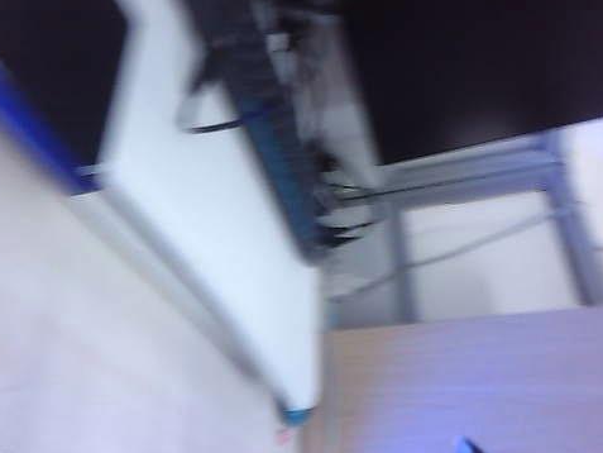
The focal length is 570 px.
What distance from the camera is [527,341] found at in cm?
72.2

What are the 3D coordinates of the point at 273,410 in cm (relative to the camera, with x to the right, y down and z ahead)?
(-3.1, 20.6, 63.8)

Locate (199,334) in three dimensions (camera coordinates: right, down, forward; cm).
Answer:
(-8.6, 9.1, 47.9)

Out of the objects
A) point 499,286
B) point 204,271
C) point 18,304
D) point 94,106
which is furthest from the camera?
point 499,286

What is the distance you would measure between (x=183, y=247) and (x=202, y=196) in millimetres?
49

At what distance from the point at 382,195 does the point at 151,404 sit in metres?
0.72

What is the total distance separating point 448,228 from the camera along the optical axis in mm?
985

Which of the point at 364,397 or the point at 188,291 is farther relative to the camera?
the point at 364,397

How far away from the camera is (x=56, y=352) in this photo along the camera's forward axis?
0.999 ft

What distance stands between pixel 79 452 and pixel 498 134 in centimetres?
63.6

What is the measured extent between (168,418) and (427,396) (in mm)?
404

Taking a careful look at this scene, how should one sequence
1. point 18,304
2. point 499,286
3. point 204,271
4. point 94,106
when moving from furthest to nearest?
point 499,286 > point 204,271 > point 18,304 > point 94,106

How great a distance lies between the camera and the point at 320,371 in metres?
0.77

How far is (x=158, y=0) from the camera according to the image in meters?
0.37

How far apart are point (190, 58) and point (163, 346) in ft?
0.68

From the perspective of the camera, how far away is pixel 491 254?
3.075 feet

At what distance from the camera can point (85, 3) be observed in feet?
0.85

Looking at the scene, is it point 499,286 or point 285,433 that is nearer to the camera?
point 285,433

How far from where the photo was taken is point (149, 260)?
1.260 ft

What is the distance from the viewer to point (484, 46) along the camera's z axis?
2.135 feet

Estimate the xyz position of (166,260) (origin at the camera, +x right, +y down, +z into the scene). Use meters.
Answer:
(-0.088, 0.022, 0.373)

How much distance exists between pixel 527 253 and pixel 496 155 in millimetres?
182

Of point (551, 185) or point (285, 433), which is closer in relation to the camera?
point (285, 433)
